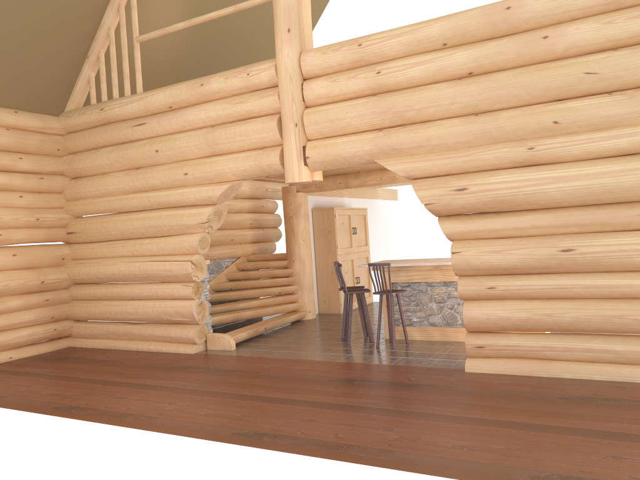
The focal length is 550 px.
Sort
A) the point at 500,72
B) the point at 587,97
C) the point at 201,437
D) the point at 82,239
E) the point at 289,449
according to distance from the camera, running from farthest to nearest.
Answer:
the point at 82,239 > the point at 500,72 > the point at 587,97 > the point at 201,437 > the point at 289,449

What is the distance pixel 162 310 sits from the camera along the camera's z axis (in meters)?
9.39

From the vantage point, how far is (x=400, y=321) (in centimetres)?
919

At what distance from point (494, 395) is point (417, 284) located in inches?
132

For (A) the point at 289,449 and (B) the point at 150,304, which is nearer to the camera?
(A) the point at 289,449

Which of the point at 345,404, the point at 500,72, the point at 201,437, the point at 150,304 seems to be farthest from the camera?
the point at 150,304

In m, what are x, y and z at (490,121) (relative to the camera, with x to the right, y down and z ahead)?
(2.06, -1.43, 6.70)

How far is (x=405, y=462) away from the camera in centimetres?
433

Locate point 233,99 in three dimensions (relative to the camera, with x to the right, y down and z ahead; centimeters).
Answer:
(-136, -221, 868)

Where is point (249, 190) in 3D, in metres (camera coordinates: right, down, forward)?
(-1.59, -1.11, 12.57)

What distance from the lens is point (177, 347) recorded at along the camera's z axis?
929cm

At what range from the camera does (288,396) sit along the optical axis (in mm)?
6325

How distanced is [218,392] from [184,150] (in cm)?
420

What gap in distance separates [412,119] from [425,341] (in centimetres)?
361

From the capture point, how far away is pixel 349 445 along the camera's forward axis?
4760mm

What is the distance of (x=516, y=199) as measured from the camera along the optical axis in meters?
6.56

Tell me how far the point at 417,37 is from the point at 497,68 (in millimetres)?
1108

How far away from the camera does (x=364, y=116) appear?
24.6 ft

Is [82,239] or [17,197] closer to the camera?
[17,197]

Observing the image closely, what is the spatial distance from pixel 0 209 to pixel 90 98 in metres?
2.58

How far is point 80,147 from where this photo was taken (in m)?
10.4

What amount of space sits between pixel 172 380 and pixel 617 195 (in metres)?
5.89
